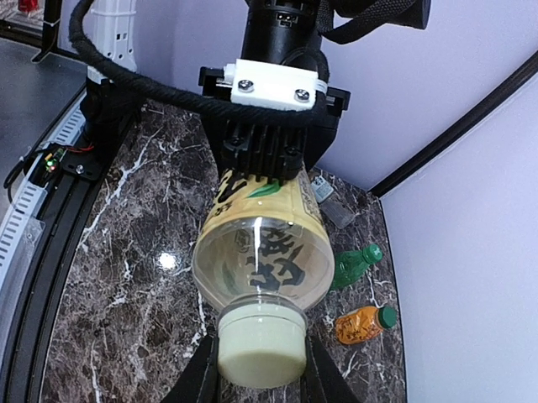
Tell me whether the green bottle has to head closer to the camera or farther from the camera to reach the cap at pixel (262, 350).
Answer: closer
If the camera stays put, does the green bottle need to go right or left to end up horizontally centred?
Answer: left
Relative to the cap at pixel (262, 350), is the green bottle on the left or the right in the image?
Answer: right
